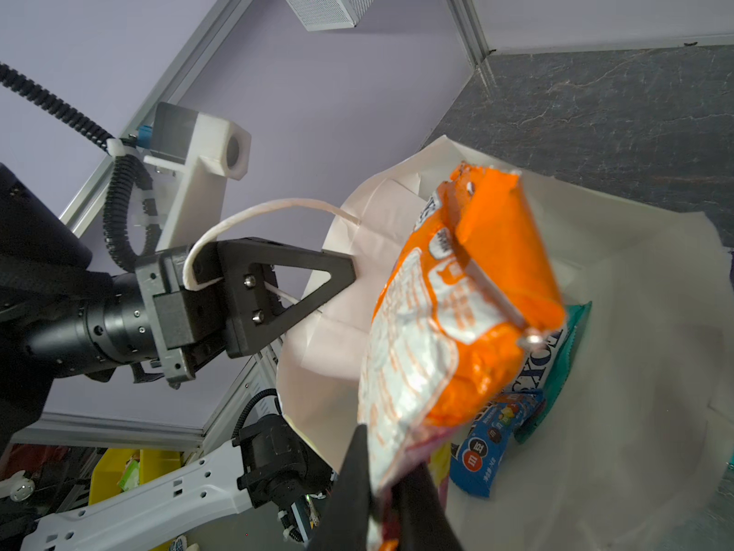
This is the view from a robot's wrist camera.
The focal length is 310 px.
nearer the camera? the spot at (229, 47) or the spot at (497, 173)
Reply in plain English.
The spot at (497, 173) is closer.
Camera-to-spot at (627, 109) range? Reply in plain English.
40.9 centimetres, roughly.
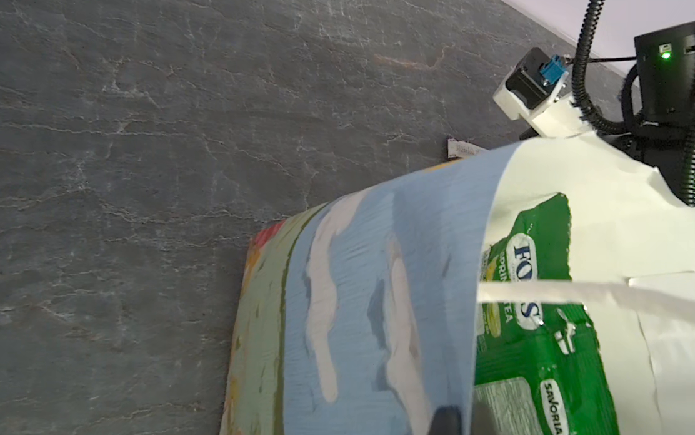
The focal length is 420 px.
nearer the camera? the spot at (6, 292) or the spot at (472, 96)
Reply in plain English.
The spot at (6, 292) is closer.
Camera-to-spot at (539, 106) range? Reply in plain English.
30.1 centimetres, roughly.
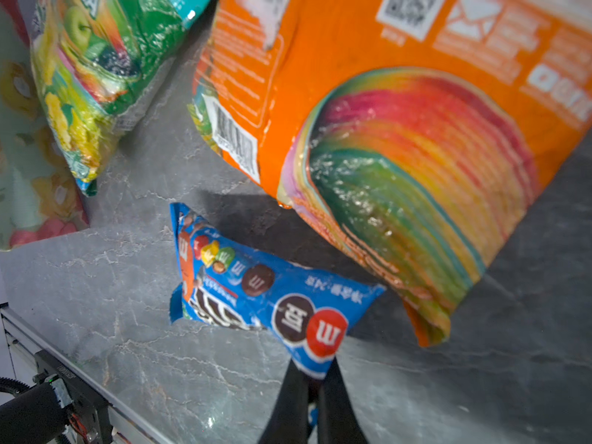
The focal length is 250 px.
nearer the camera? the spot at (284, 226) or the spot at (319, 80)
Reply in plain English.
The spot at (319, 80) is closer.
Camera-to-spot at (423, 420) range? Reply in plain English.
10.0 centimetres, roughly.
